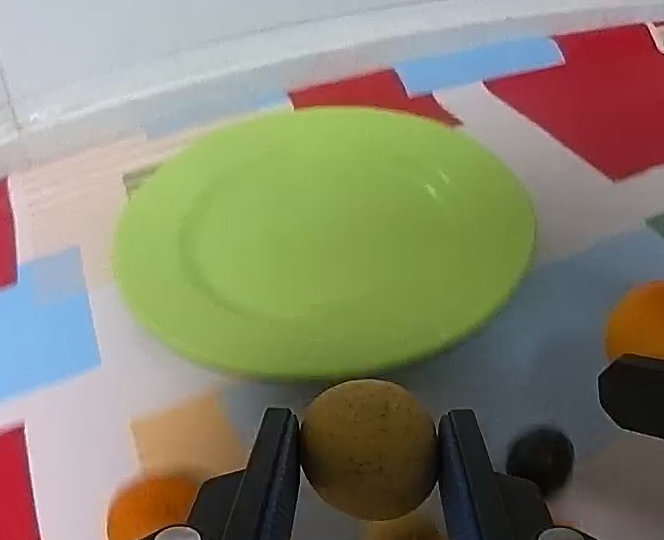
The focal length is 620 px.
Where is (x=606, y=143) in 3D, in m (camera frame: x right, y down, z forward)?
(0.188, -0.088, 0.390)

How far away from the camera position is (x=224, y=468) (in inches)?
9.11

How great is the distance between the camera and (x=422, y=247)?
0.313 meters

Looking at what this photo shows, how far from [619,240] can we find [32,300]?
1.058 ft

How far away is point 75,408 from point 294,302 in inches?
4.46

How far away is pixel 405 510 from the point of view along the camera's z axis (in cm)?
11.4

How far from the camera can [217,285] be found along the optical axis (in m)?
0.301

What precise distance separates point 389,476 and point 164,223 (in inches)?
9.71

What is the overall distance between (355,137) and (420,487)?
297 millimetres

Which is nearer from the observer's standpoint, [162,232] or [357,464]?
[357,464]

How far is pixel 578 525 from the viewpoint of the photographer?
20.0 centimetres

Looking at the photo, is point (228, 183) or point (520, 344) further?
point (228, 183)

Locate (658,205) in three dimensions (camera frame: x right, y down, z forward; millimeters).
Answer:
(196, -39, 336)

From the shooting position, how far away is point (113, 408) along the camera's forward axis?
0.256 m

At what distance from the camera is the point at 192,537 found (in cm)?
8.1

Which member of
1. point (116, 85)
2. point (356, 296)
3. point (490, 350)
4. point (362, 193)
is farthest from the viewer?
point (116, 85)

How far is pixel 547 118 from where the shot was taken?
1.369 ft

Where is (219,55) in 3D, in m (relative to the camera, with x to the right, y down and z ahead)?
(-0.079, -0.149, 0.411)

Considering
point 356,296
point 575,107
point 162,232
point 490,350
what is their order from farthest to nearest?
point 575,107
point 162,232
point 356,296
point 490,350

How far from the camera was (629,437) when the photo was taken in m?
0.226

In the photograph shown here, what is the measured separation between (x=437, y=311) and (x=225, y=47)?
254 millimetres

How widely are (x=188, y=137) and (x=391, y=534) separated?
300 millimetres

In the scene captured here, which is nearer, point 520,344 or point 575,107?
point 520,344
